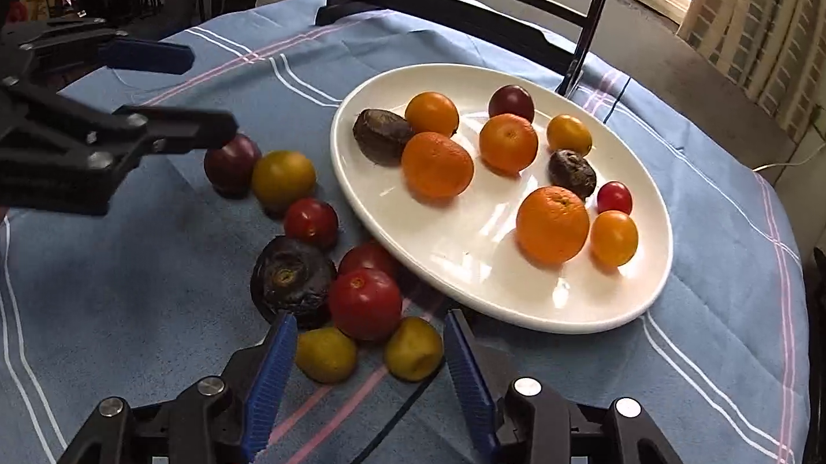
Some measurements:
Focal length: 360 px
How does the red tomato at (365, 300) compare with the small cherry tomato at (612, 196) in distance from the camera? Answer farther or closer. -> Closer.
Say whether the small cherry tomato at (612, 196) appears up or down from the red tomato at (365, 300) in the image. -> Up.
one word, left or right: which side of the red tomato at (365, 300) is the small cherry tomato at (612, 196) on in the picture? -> Right.
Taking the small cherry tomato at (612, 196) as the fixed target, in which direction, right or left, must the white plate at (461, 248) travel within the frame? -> Right.
